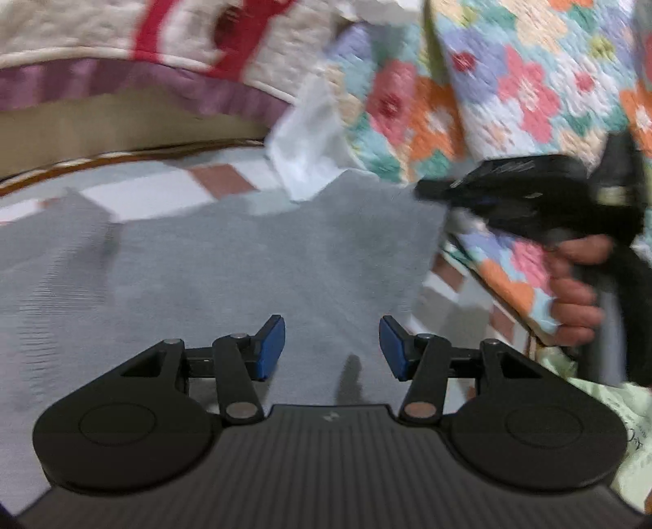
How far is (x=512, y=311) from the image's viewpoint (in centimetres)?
44.1

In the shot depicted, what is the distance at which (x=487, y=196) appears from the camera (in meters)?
0.199

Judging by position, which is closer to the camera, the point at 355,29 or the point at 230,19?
the point at 230,19

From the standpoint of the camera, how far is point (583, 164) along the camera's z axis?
15.2 cm

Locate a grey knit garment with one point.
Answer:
(252,260)

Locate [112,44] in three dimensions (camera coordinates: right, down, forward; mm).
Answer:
(-208, -202, 186)

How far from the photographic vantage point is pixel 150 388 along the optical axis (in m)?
0.062

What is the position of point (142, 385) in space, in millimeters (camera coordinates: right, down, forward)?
(-47, 34, 62)

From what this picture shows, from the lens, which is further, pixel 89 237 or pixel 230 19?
pixel 230 19

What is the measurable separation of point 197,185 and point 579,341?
15.57 inches

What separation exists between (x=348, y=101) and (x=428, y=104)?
0.630 feet

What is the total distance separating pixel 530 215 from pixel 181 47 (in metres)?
0.343

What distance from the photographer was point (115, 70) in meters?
0.209

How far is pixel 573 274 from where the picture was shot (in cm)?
17.0

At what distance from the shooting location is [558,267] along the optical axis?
180 millimetres

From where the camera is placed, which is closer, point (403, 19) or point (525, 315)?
point (403, 19)

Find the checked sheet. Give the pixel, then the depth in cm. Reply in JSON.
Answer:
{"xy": [162, 191], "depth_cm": 29.1}

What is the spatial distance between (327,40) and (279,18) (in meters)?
0.099

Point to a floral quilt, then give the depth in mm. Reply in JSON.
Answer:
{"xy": [509, 90], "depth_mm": 402}

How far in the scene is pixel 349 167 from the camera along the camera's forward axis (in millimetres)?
504
